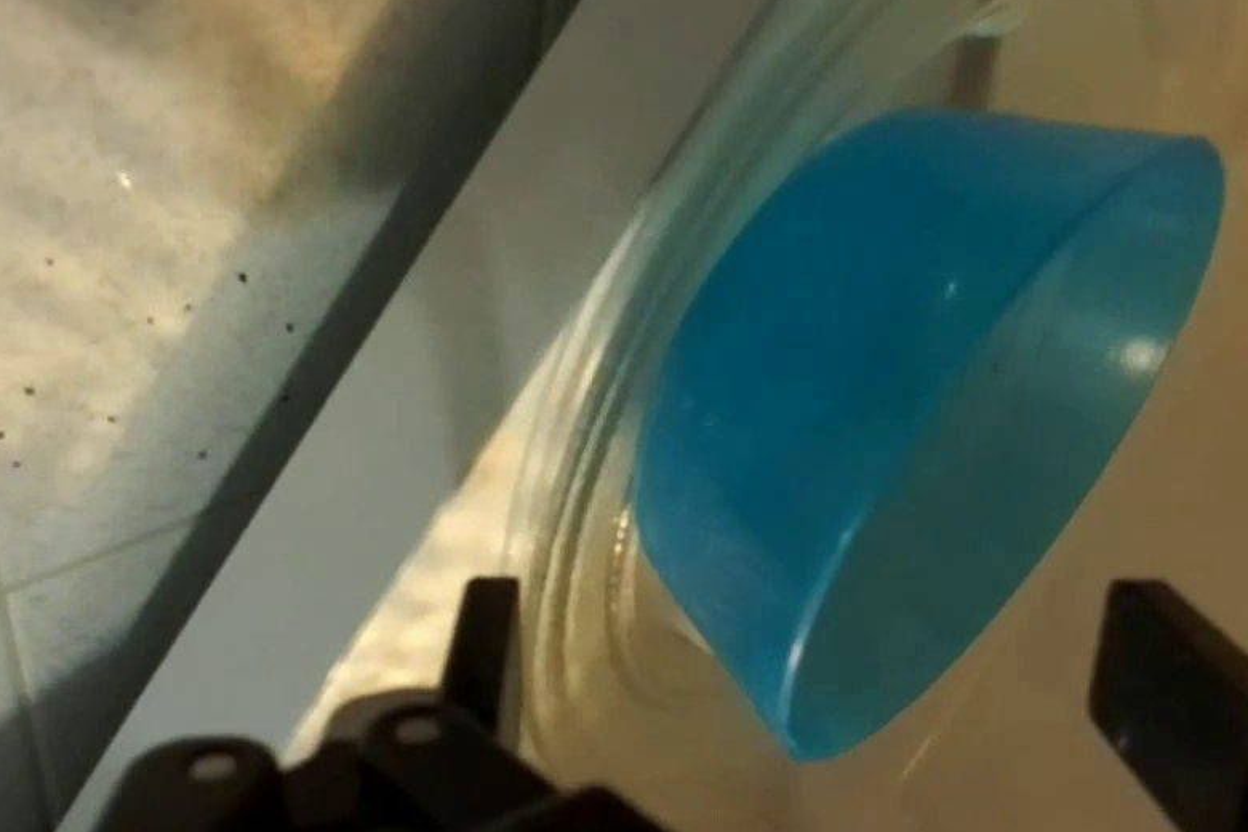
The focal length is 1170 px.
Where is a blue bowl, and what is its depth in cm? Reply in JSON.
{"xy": [837, 362], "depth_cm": 16.2}
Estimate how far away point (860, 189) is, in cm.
17.2
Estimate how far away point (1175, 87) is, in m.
0.269
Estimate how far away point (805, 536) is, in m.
0.162
